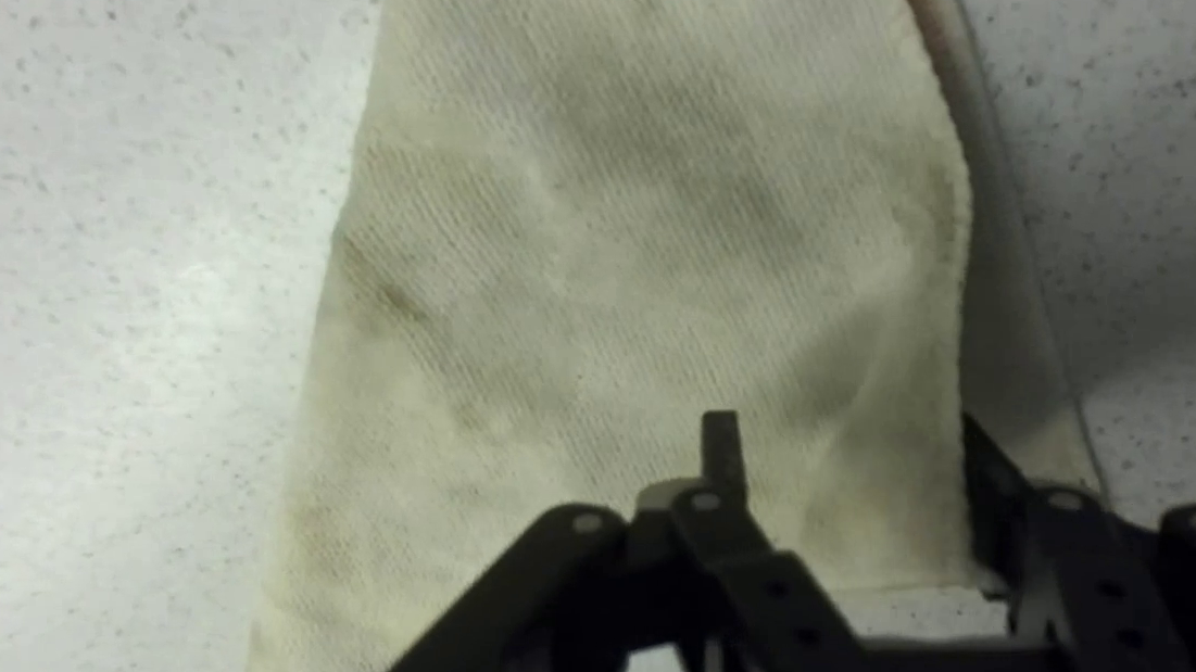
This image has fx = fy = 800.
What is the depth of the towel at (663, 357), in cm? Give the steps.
Actual size ≈ 15.9 cm
Edge pixels: (311, 357), (957, 357)
Size in the image = 957 − 311 = 646 px
Distance from the camera = focal length × actual size ÷ size in the image = 800 × 15.9 ÷ 646 = 19.7 cm
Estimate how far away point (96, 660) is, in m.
0.265
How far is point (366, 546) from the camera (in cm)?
22.5
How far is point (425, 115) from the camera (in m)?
0.179
